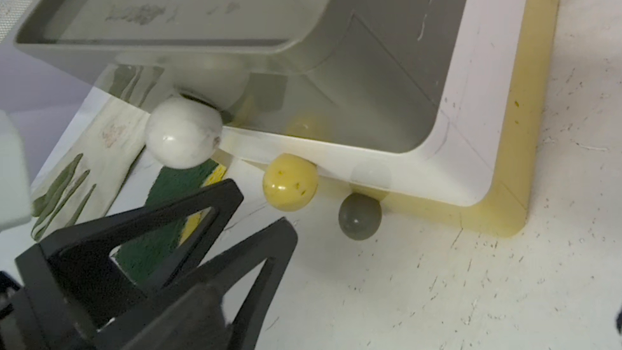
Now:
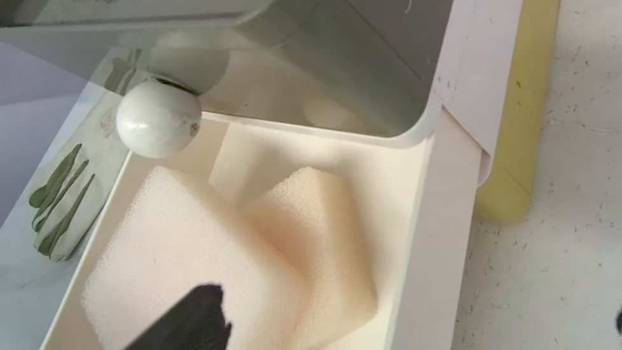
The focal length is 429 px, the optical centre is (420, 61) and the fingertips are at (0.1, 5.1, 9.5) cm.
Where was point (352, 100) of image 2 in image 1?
[368, 119]
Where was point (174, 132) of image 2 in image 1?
[199, 145]
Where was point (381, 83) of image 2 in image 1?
[395, 104]
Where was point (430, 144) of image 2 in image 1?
[437, 160]
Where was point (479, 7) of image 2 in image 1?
[482, 32]
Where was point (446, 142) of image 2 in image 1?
[451, 158]
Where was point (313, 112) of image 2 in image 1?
[329, 129]
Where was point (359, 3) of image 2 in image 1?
[379, 32]
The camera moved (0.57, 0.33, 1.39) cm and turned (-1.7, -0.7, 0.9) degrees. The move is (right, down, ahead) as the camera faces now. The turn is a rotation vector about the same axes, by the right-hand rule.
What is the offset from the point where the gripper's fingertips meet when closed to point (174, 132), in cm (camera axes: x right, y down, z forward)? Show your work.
In image 1: (199, 145)
Lens distortion: small
With the camera's turn undone = (199, 145) rotated by (1.7, 0.7, -0.9) degrees = (208, 135)
Disparity in x = 208 - 174 = 34 px
Pixels from centre = 208 - 420 = -212 px
Depth = (focal length * move right - pixels from centre * move ahead) / disparity = (429 * 0.57 - (-212) * 1.39) / 34 = (244.53 - (-294.68)) / 34 = 539.21 / 34 = 15.9 cm
Right of the camera = (x - centre x) * depth / focal length = (174 - 420) * 15.9 / 429 = -9.1 cm
Down from the camera = (y - centre y) * depth / focal length = (132 - 61) * 15.9 / 429 = 2.6 cm
From the fingertips = (right, down, depth) - fingertips = (-9.1, 2.6, 15.9) - (0.1, 5.1, 9.5) = (-9.2, -2.5, 6.4) cm
Between the fingers? no
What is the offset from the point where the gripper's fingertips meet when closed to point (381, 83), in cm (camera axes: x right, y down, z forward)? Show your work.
In image 1: (395, 104)
Lens distortion: small
With the camera's turn undone = (395, 104) rotated by (1.7, 0.7, -0.9) degrees = (401, 91)
Disparity in x = 401 - 381 = 20 px
Pixels from centre = 401 - 420 = -19 px
Depth = (focal length * move right - pixels from centre * move ahead) / disparity = (429 * 0.57 - (-19) * 1.39) / 20 = (244.53 - (-26.41)) / 20 = 270.94 / 20 = 13.5 cm
Right of the camera = (x - centre x) * depth / focal length = (381 - 420) * 13.5 / 429 = -1.2 cm
Down from the camera = (y - centre y) * depth / focal length = (83 - 61) * 13.5 / 429 = 0.7 cm
From the fingertips = (right, down, depth) - fingertips = (-1.2, 0.7, 13.5) - (0.1, 5.1, 9.5) = (-1.3, -4.4, 4.0) cm
Between the fingers? no
